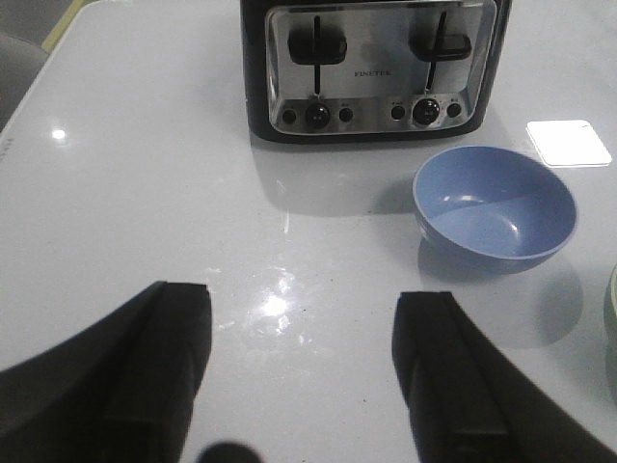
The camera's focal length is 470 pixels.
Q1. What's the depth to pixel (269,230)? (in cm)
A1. 45.3 cm

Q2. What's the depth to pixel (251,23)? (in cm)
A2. 43.1 cm

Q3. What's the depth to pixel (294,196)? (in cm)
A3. 48.3 cm

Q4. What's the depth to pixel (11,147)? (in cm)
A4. 54.3 cm

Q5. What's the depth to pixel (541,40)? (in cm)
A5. 68.9 cm

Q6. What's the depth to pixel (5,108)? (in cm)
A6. 63.4 cm

